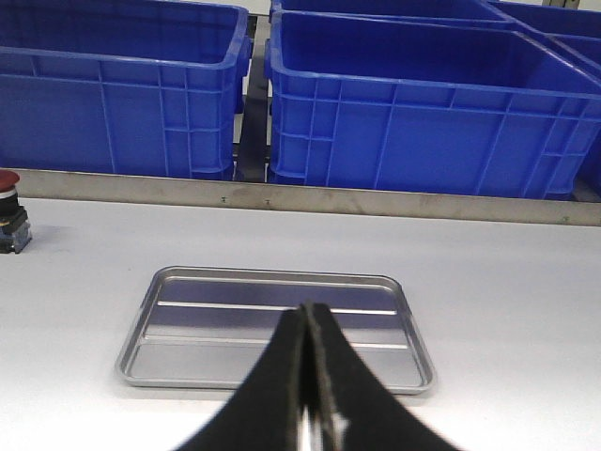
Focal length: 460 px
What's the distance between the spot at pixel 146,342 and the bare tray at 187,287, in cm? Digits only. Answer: 6.8
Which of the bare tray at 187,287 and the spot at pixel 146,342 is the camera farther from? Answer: bare tray at 187,287
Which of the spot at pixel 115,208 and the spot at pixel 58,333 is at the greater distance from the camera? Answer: spot at pixel 115,208
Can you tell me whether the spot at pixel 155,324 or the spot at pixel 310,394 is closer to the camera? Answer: spot at pixel 310,394
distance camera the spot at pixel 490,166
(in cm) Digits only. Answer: 55.1
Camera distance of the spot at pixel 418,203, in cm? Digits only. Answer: 56.2
